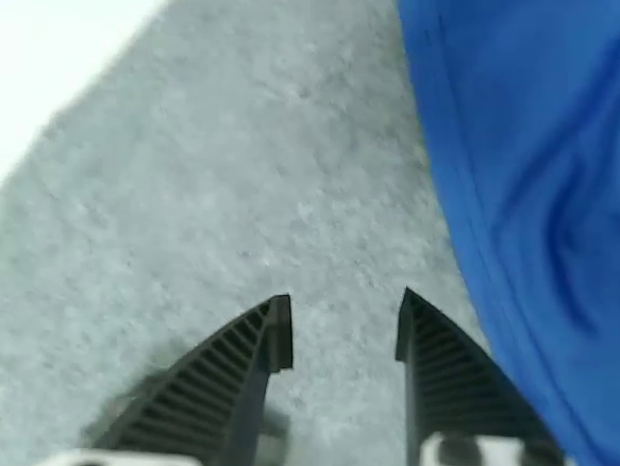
I'd like the distance from the camera to the surface at (597,171). (Unit: millimeters) Leave out the unit.
199

Tell me the distance between the camera and the surface at (102,385). (Unit: millimeters) Leave out the unit.
294

How far would I have to move to get from the surface at (171,325) to the surface at (153,349) in a straight line (millimeters)? Leave out the unit.
19

From where this photo was taken, how far away is the surface at (171,325) (millimeters)? Leave out the unit.
277

Which of the two, the surface at (436,68) or the surface at (153,349), is further from the camera?
surface at (153,349)

Measure how far the surface at (297,388) and the surface at (597,171) are from each other. (Unit: millimeters) Leave out the unit.
172

